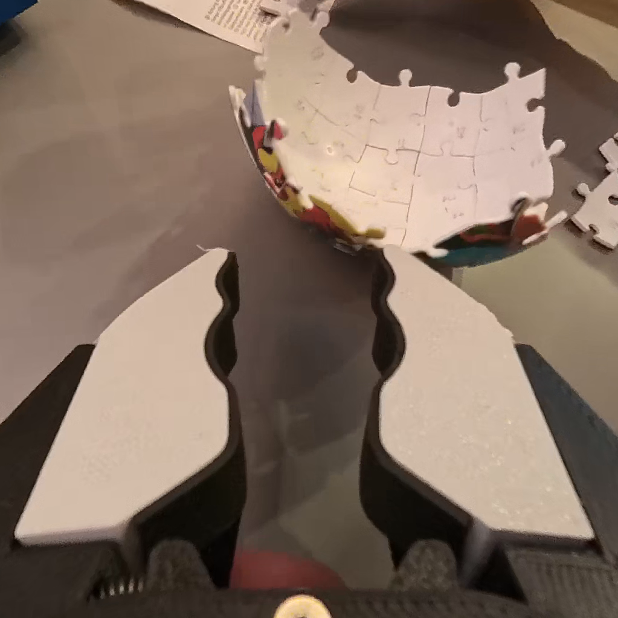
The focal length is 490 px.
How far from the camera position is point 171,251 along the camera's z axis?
0.190 meters

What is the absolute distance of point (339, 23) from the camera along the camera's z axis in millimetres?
250

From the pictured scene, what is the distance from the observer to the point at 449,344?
0.092 metres

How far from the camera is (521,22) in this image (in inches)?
10.82

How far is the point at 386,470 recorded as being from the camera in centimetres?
7.0

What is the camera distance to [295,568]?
0.159 m

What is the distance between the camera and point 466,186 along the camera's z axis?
17.4 centimetres

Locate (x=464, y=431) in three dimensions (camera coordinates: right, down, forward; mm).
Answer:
(24, 18, 75)

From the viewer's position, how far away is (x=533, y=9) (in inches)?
11.06

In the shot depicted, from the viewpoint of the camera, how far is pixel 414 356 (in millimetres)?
89
